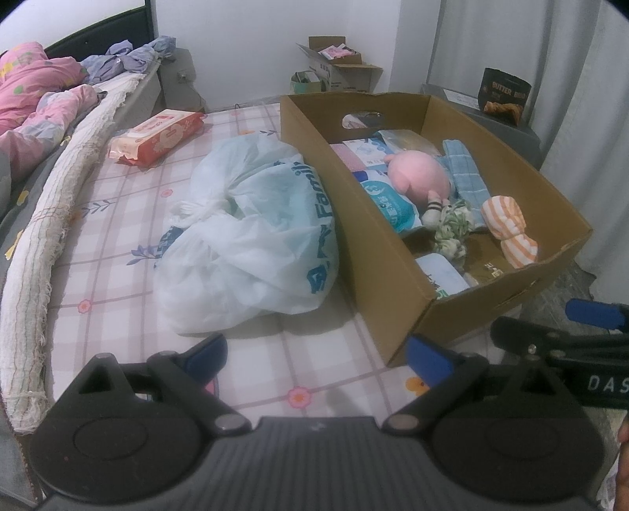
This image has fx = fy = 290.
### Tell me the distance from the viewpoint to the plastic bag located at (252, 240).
0.211 metres

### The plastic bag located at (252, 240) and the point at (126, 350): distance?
0.186 metres

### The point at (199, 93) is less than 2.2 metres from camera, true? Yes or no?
yes

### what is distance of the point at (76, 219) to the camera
0.354 metres

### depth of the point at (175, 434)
0.052 metres

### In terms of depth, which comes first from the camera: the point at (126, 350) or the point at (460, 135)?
the point at (126, 350)

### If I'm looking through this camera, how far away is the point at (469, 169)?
0.376 metres

